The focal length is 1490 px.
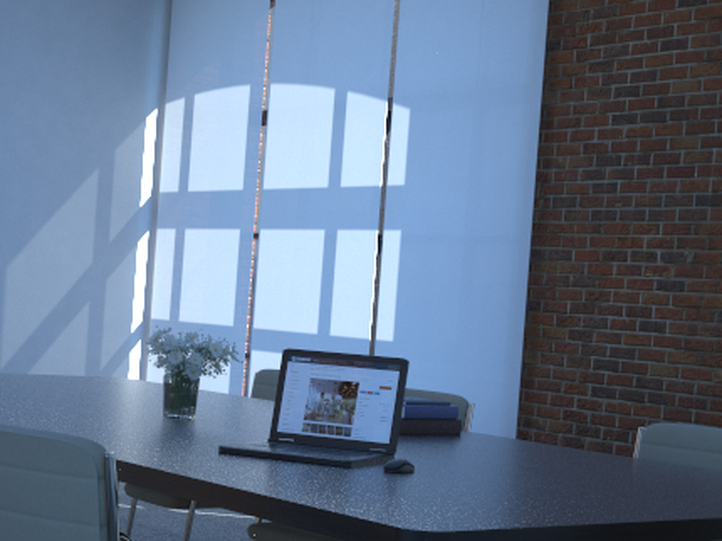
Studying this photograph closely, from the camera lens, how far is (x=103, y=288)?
34.0ft

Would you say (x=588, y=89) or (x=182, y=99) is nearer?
(x=588, y=89)

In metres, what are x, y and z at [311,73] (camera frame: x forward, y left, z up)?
(9.13, 0.29, 1.18)

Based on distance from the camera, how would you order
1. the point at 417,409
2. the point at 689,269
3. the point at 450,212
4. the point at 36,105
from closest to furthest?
the point at 417,409 → the point at 689,269 → the point at 450,212 → the point at 36,105

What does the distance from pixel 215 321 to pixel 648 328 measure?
12.1ft

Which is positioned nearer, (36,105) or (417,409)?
(417,409)

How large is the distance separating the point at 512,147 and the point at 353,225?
4.50ft

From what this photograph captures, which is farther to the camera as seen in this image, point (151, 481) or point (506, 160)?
point (506, 160)

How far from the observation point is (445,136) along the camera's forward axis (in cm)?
807

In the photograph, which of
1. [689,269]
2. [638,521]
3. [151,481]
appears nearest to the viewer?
[638,521]

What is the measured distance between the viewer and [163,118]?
1062 cm

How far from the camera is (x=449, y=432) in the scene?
5082mm

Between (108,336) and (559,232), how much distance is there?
4.07 meters

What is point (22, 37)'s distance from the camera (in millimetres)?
9996

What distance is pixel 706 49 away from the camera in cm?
676

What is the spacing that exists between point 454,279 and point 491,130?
2.67 feet

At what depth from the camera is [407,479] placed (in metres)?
3.60

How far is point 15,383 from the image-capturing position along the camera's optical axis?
6.30 m

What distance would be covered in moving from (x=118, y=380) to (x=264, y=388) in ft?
2.36

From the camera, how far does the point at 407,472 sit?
3.76 metres

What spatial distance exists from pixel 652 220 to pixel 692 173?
31cm

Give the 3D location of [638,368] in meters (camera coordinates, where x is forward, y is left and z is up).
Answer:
(6.92, -1.31, -0.46)

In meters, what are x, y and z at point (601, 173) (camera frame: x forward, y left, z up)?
(7.22, -1.18, 0.47)
